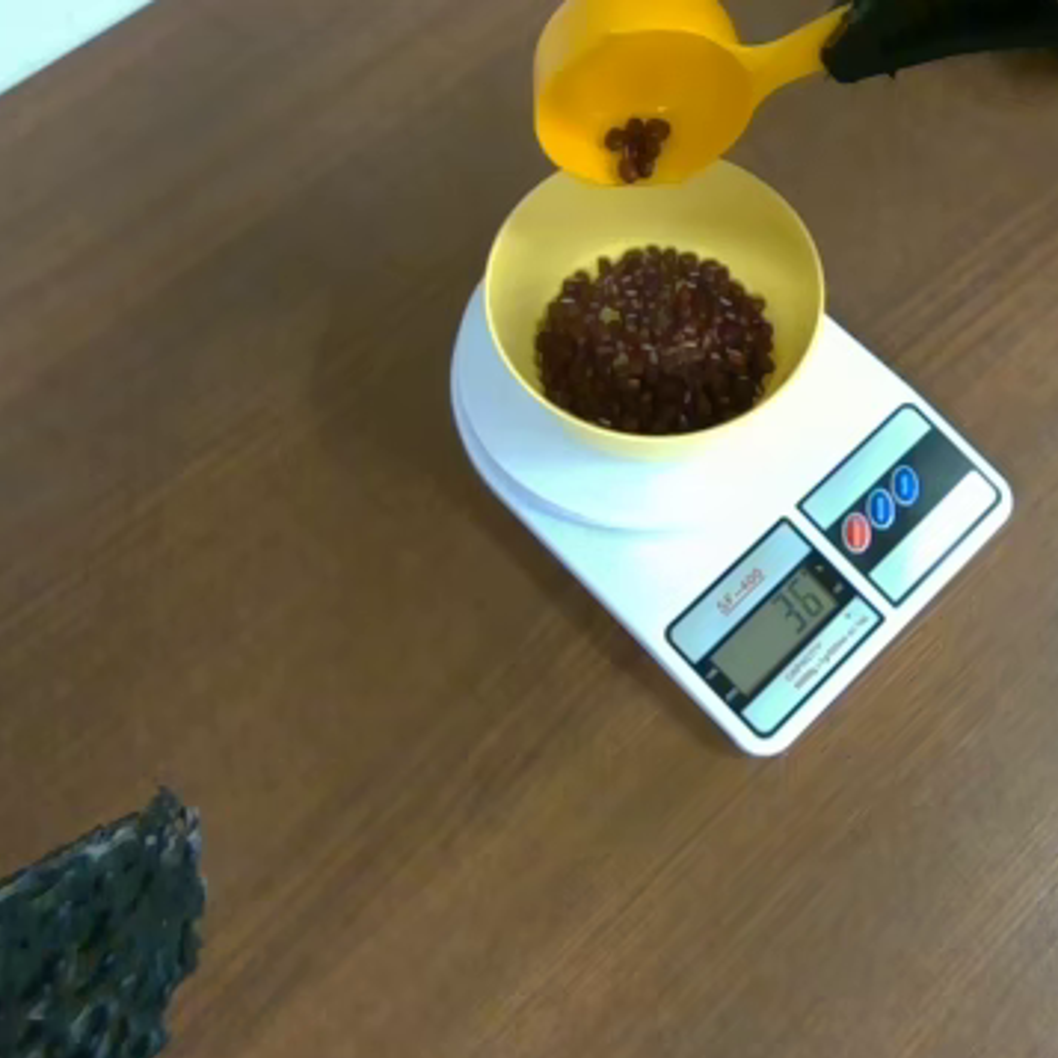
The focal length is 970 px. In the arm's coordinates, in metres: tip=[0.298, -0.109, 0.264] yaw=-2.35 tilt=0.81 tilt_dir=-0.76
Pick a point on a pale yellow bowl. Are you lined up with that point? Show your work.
Pale yellow bowl: at (721, 217)
Where the gripper would land if lowered vertically: (665, 888)
Error right in the picture ≈ 0.019 m
Error up in the picture ≈ 0.245 m
Picture right, in the arm's axes = (cos(yaw), sin(yaw)) = (cos(-2.35), sin(-2.35)) = (-0.703, -0.711)
Picture up, in the arm's axes = (-sin(yaw), cos(yaw)) = (0.711, -0.703)
Move = error right * picture right + error up * picture up = 0.019 * (-0.703, -0.711) + 0.245 * (0.711, -0.703) = (0.161, -0.186) m
Target = tip + move = (0.298, -0.109) + (0.161, -0.186) = (0.459, -0.295) m
Distance to move = sqrt(0.161^2 + (-0.186)^2) = 0.246 m
Lined up (within 0.02 m)? 0.246 >= 0.02, so no
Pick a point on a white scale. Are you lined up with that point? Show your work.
White scale: at (766, 549)
Where the gripper would land if lowered vertically: (665, 888)
Error right in the picture ≈ 0.038 m
Error up in the picture ≈ 0.124 m
Picture right, in the arm's axes = (cos(yaw), sin(yaw)) = (cos(-2.35), sin(-2.35)) = (-0.703, -0.711)
Picture up, in the arm's axes = (-sin(yaw), cos(yaw)) = (0.711, -0.703)
Move = error right * picture right + error up * picture up = 0.038 * (-0.703, -0.711) + 0.124 * (0.711, -0.703) = (0.061, -0.114) m
Target = tip + move = (0.298, -0.109) + (0.061, -0.114) = (0.359, -0.223) m
Distance to move = sqrt(0.061^2 + (-0.114)^2) = 0.129 m
Lined up (within 0.02 m)? 0.129 >= 0.02, so no
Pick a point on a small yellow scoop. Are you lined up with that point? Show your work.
Small yellow scoop: at (635, 57)
Where the gripper would land if lowered vertically: (665, 888)
Error right in the picture ≈ -0.009 m
Error up in the picture ≈ 0.211 m
Picture right, in the arm's axes = (cos(yaw), sin(yaw)) = (cos(-2.35), sin(-2.35)) = (-0.703, -0.711)
Picture up, in the arm's axes = (-sin(yaw), cos(yaw)) = (0.711, -0.703)
Move = error right * picture right + error up * picture up = -0.009 * (-0.703, -0.711) + 0.211 * (0.711, -0.703) = (0.156, -0.142) m
Target = tip + move = (0.298, -0.109) + (0.156, -0.142) = (0.454, -0.251) m
Distance to move = sqrt(0.156^2 + (-0.142)^2) = 0.211 m
Lined up (within 0.02 m)? 0.211 >= 0.02, so no
